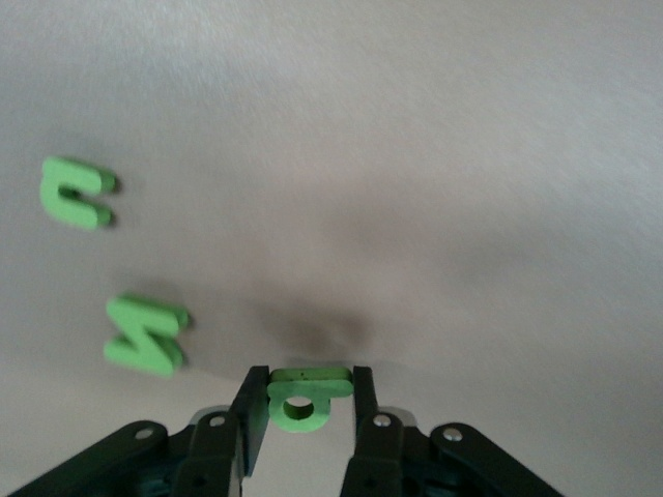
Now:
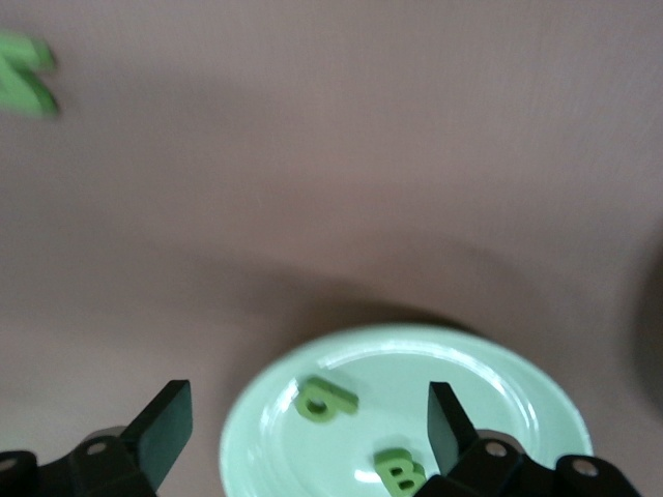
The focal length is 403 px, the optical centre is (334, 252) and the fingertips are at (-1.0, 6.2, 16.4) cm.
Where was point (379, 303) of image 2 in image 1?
out of view
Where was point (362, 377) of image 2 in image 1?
out of view
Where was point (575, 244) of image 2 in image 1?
out of view
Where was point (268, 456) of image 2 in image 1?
out of view
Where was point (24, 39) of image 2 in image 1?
[169, 314]
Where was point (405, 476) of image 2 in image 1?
out of view
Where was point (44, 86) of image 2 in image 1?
[176, 344]
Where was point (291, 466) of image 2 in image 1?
out of view
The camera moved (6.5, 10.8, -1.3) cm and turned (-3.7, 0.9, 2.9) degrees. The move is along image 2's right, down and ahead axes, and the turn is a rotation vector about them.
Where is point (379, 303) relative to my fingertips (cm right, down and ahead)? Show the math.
Match in image 1: out of view, so can't triangulate
Depth ≈ 21.0 cm
Right of the camera = (x − centre x) × depth / focal length = (379 − 334) × 21.0 / 403 = 2.3 cm
Down from the camera = (y − centre y) × depth / focal length = (303 − 252) × 21.0 / 403 = 2.7 cm
Offset = (right, down, depth) − fingertips = (2.3, 2.7, 21.0) − (-1.0, 6.2, 16.4) = (3.3, -3.5, 4.6) cm
Between the fingers? no
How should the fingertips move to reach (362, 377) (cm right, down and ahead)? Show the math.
Match in image 1: out of view, so can't triangulate
Depth ≈ 22.2 cm
Right of the camera = (x − centre x) × depth / focal length = (362 − 334) × 22.2 / 403 = 1.5 cm
Down from the camera = (y − centre y) × depth / focal length = (377 − 252) × 22.2 / 403 = 6.9 cm
Offset = (right, down, depth) − fingertips = (1.5, 6.9, 22.2) − (-1.0, 6.2, 16.4) = (2.5, 0.7, 5.8) cm
Between the fingers? no
